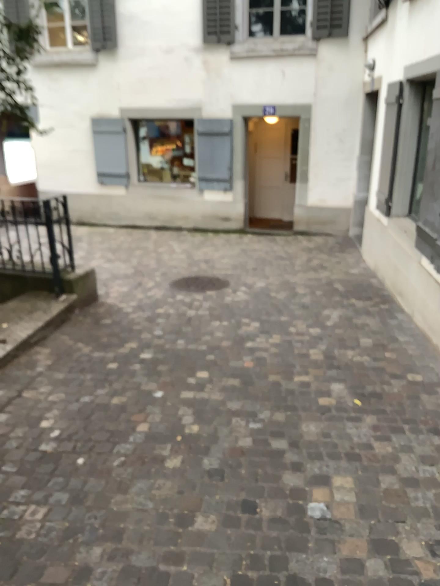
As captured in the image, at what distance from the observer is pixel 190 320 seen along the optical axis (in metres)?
4.71

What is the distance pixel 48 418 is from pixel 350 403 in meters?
1.84

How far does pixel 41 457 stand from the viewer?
8.55 ft

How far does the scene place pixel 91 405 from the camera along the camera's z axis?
10.3 feet

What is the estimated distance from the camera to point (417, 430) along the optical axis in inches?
106

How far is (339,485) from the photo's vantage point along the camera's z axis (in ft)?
7.49

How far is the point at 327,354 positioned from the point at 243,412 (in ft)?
3.53

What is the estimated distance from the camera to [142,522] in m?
2.12

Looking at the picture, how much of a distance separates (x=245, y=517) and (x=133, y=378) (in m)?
1.62

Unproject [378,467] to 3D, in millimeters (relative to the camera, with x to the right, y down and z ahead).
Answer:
(773, 877, 2404)

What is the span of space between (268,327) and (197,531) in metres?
2.54

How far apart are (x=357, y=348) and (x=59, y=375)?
2.27 metres

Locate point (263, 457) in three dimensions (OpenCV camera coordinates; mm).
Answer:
(227, 874, 2523)

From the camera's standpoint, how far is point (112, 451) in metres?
2.64

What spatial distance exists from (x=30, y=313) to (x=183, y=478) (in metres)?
2.91

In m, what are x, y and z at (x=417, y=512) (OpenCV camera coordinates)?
(0.84, 0.96, 2.10)

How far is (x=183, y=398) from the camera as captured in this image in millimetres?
3201

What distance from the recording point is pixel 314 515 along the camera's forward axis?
211 cm
